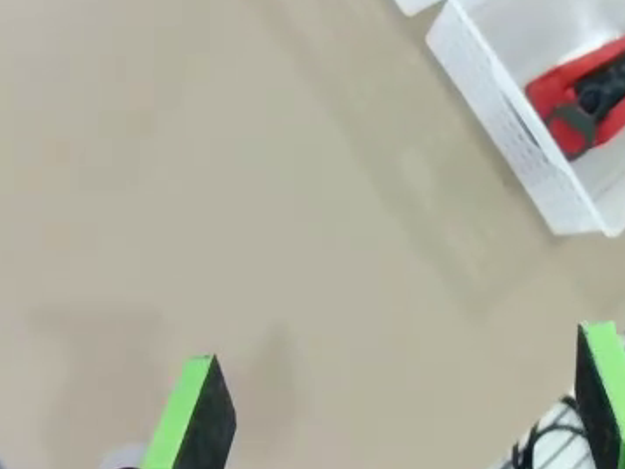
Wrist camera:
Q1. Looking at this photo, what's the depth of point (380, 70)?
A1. 477 millimeters

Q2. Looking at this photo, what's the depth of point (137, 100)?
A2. 430 millimeters

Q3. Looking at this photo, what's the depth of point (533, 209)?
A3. 491 millimeters

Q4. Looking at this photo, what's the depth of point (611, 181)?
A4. 507 millimeters

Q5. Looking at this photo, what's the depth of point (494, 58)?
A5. 417 millimeters

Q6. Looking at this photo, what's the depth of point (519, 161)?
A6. 475 millimeters

